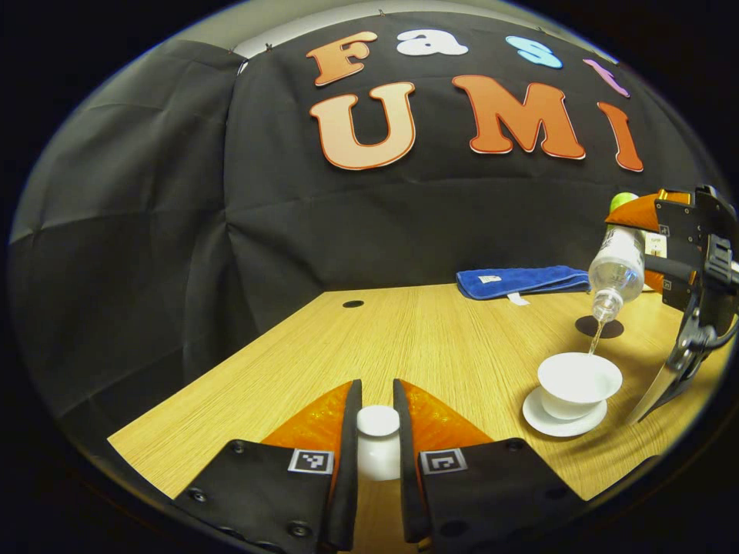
Determine the additional camera distance of the folded blue cloth @ (520,281) over the spot at pixel (279,335). I need it in centimeters. Format: JSON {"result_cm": 8.3}
What distance is the spot at pixel (449,218) from the camera at (centimeters)? Format: JSON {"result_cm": 63.4}
Which is at a greater distance from the camera, the spot at pixel (234,379) or the spot at pixel (200,302)? Format: JSON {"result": "spot at pixel (200,302)"}
Compare the depth of the spot at pixel (198,294) and the spot at pixel (347,357); which is closer to the camera? Format: JSON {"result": "spot at pixel (347,357)"}
What's the depth to the spot at pixel (423,100) (centimeters)? Format: JSON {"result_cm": 51.8}
What's the 3D distance the spot at pixel (198,294) to the folded blue cloth @ (520,281) (centimeters)? Format: JSON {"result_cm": 84.7}
